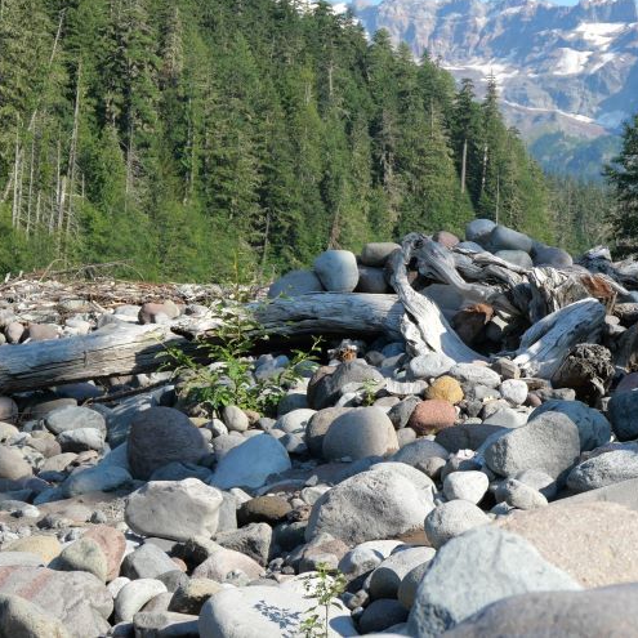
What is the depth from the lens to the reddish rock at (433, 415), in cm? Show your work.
Edge pixels: (409, 417), (458, 417)
Real size across the line of sight ~ 32.0 cm
Apparent size = 458 - 409 = 49 px
Focal length ~ 1120 px
Distance from the camera = focal length * real size / apparent size = 1120 * 32.0 / 49 = 731.4 cm
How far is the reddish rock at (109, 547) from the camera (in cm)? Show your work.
Edge pixels: (90, 526), (117, 575)
Real size across the line of sight ~ 23.3 cm
Apparent size = sqrt((117 - 90)**2 + (575 - 526)**2) = 56 px
Distance from the camera = focal length * real size / apparent size = 1120 * 23.3 / 56 = 466.0 cm
